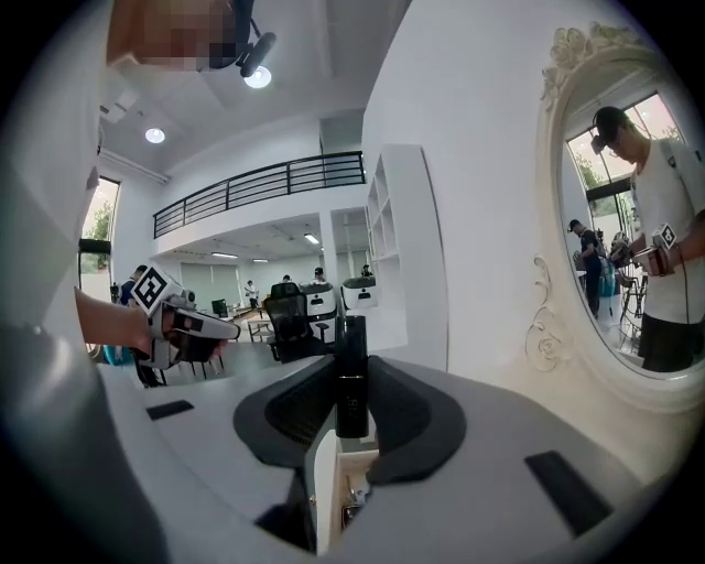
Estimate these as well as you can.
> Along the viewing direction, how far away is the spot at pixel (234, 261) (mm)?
5720 millimetres
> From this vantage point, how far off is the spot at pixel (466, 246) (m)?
0.625 metres
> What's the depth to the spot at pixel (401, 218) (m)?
0.826 metres
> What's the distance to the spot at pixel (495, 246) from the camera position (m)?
0.460 metres
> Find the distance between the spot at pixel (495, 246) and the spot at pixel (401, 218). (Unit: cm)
47.6 centimetres
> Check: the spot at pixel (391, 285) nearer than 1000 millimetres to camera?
no
